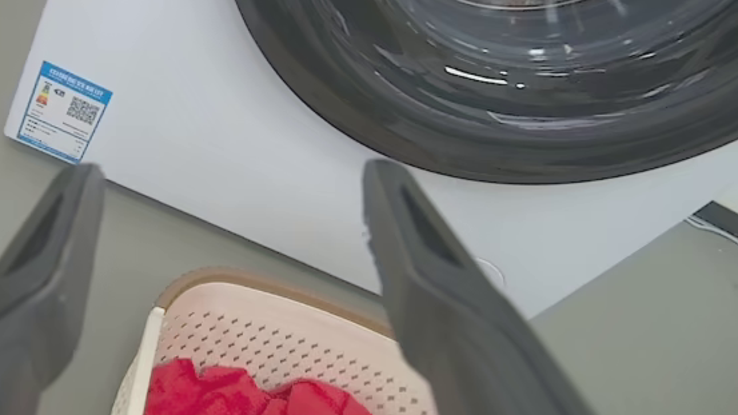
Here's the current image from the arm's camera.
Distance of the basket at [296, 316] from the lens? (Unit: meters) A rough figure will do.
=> About 0.56 meters
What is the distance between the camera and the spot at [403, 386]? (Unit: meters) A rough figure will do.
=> About 0.60 meters
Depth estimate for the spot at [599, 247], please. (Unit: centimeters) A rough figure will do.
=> About 72 centimeters
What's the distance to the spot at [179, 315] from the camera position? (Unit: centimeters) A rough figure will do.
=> About 52 centimeters
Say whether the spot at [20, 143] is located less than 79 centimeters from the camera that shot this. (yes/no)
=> Yes
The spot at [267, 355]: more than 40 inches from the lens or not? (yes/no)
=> No
